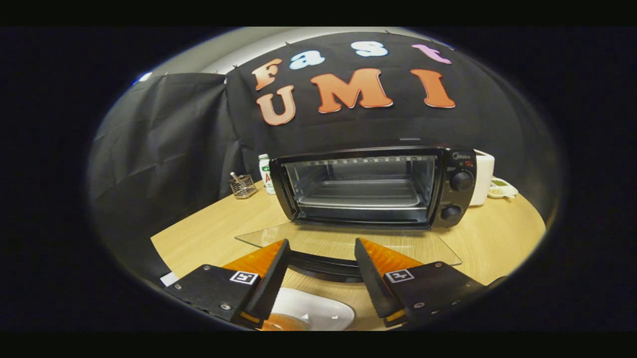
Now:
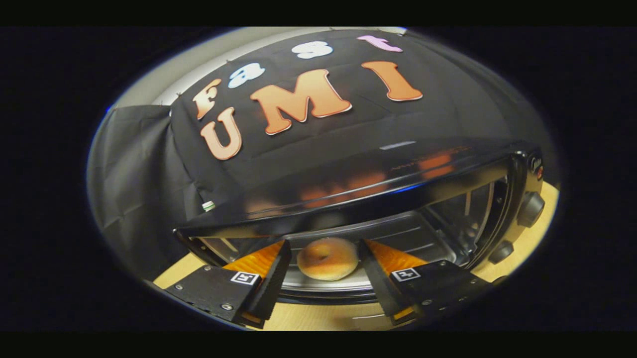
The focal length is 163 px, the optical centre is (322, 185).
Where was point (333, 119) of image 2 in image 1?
[375, 110]
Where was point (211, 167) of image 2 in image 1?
[258, 130]
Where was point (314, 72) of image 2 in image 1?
[369, 70]
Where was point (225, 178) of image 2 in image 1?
[269, 140]
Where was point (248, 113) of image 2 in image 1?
[305, 92]
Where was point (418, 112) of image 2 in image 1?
[447, 119]
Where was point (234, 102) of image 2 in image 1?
[294, 81]
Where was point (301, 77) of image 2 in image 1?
[357, 72]
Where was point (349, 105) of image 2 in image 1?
[391, 102]
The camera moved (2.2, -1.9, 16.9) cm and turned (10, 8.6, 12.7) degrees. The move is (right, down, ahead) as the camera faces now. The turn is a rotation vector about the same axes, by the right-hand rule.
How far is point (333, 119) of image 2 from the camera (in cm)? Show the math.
In image 1: (375, 110)
Lens distortion: too large to triangulate
Estimated depth ~ 57.7 cm
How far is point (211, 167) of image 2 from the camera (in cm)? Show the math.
In image 1: (258, 130)
Lens distortion: too large to triangulate
Estimated depth ~ 75.5 cm
